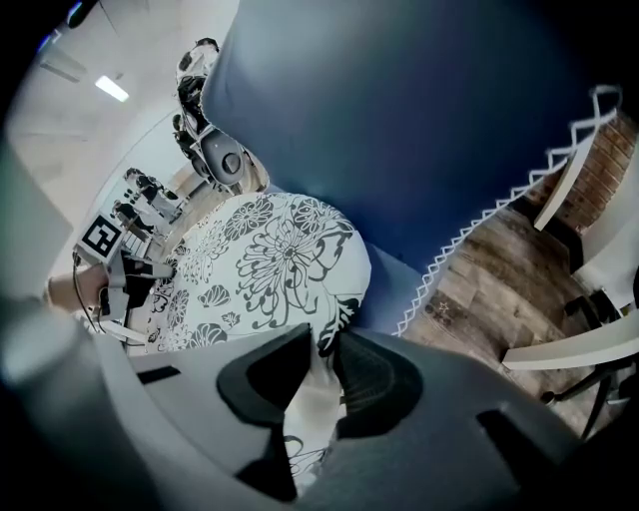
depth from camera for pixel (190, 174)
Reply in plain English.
Pixel (190, 174) has a depth from the camera of 264.0 centimeters.
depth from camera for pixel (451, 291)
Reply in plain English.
Pixel (451, 291) has a depth from the camera of 39.6 centimeters.
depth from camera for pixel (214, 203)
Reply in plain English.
Pixel (214, 203) has a depth from the camera of 183.4 centimeters.
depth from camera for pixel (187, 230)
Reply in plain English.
Pixel (187, 230) has a depth from the camera of 172.9 centimeters.
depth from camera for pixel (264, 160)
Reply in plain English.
Pixel (264, 160) has a depth from the camera of 23.7 centimeters.
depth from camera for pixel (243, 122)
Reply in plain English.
Pixel (243, 122) has a depth from the camera of 18.8 centimeters.
